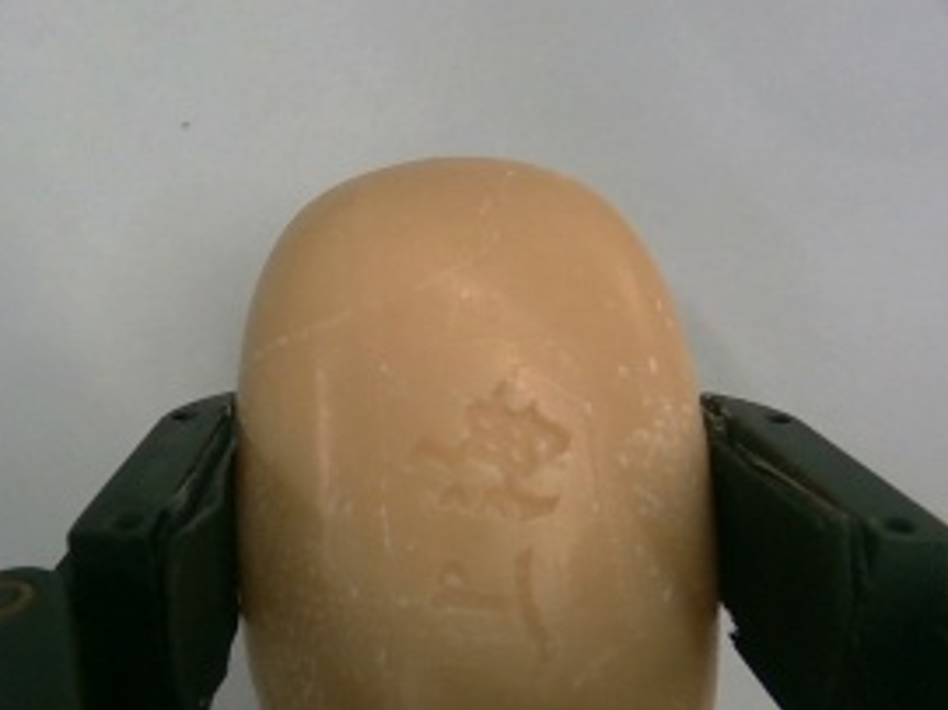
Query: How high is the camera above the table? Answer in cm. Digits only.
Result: 14.7
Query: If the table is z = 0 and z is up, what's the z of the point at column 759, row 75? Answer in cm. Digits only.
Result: 0.0
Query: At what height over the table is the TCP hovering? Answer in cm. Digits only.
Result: 3.7
